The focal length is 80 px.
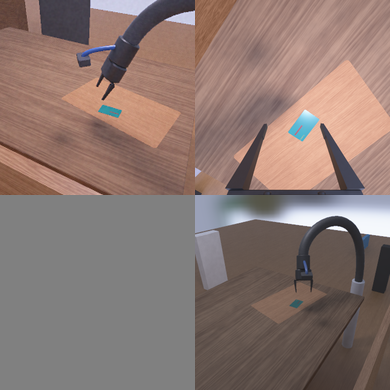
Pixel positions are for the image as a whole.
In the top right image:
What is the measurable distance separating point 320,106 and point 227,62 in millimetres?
273

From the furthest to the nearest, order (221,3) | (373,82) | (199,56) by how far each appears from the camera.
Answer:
(199,56), (221,3), (373,82)

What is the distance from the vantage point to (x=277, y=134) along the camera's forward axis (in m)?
0.25

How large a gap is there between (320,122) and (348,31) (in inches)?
9.84

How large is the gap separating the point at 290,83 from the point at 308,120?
12.0 cm

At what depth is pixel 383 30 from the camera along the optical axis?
0.21m

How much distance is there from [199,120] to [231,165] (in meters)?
0.17

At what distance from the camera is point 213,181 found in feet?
3.18

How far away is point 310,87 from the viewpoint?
0.753ft

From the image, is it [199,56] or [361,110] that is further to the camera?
[199,56]

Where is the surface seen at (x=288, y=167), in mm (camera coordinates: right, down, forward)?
(-12, 221, 263)

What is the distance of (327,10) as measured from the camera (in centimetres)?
20.4

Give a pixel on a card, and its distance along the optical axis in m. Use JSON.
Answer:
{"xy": [303, 125], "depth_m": 0.244}

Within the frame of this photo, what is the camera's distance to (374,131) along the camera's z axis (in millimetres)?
252

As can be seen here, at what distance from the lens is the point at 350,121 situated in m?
0.25

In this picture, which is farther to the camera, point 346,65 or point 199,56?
point 199,56

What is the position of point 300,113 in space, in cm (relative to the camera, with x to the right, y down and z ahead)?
(2.3, 4.7, 23.9)

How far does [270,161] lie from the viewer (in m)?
0.26
